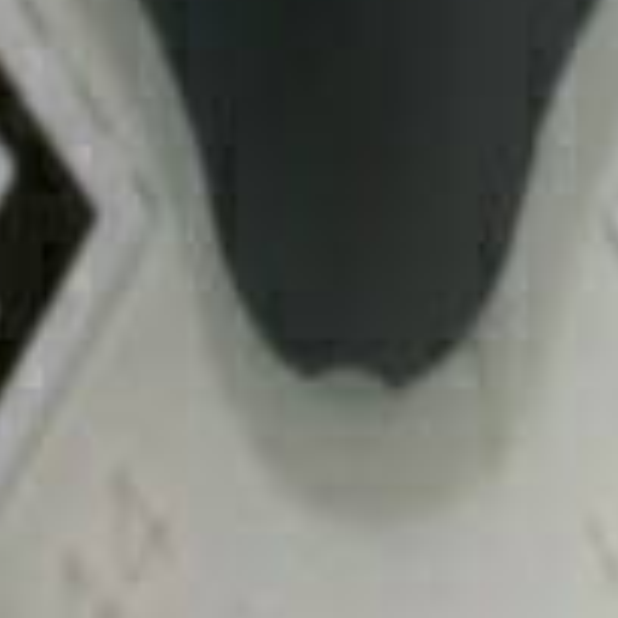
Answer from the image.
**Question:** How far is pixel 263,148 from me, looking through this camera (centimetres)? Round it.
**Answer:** roughly 14 centimetres

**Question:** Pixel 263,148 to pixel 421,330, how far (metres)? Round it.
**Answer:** roughly 0.03 metres

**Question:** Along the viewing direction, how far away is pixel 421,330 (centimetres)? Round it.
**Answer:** roughly 15 centimetres

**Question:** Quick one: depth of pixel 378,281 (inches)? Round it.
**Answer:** roughly 6 inches

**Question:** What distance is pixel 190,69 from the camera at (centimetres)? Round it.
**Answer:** roughly 14 centimetres

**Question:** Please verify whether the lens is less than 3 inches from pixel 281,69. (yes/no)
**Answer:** no

